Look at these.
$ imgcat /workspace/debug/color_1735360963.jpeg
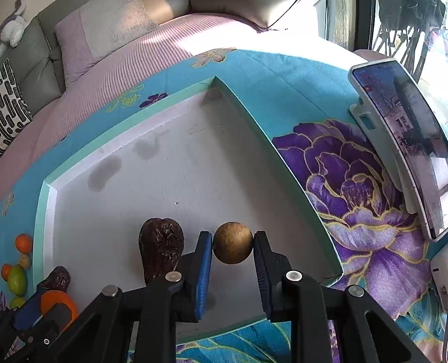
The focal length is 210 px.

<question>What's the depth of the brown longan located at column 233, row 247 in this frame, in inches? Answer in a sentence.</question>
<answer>It's roughly 4.5 in from the lens.</answer>
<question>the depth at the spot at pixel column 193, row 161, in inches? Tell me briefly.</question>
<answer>Maybe 7.8 in.</answer>
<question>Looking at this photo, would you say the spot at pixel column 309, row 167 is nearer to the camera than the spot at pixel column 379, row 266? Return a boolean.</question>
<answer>false</answer>
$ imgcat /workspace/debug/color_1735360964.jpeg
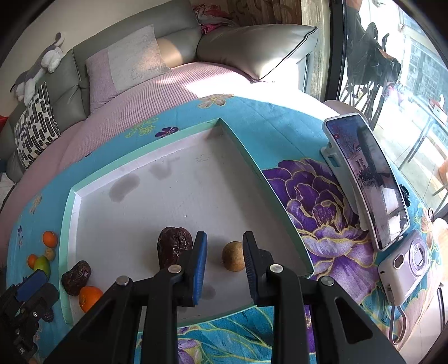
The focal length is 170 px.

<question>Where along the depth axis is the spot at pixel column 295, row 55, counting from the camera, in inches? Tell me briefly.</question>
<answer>14.0 in or so.</answer>
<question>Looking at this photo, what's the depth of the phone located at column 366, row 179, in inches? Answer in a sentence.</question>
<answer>That's 5.3 in.</answer>
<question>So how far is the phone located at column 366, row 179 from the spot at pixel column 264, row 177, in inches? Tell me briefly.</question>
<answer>4.6 in or so.</answer>
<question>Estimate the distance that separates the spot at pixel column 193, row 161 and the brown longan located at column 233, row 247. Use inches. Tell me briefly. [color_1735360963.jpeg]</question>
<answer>Straight line: 4.2 in.</answer>
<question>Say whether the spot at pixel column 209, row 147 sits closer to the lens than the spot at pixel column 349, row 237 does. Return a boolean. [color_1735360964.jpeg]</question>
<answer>false</answer>
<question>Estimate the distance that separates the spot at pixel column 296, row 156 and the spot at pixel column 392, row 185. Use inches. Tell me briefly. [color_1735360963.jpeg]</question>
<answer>approx 3.6 in</answer>
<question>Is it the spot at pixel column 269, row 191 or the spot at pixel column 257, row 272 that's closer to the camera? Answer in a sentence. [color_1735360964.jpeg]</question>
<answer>I'd say the spot at pixel column 257, row 272.</answer>
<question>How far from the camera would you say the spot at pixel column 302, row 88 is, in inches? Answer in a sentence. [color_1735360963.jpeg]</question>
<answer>It's 8.4 in away.</answer>
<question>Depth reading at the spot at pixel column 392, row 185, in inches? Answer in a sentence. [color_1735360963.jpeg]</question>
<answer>It's roughly 5.2 in from the lens.</answer>
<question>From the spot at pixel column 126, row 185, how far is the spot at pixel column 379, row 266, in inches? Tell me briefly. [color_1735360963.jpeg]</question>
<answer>~9.6 in</answer>
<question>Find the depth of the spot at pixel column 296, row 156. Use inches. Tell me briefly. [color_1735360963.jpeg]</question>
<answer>Estimated at 6.7 in.</answer>
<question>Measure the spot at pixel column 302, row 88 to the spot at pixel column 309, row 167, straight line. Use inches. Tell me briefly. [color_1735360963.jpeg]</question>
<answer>Around 4.3 in.</answer>
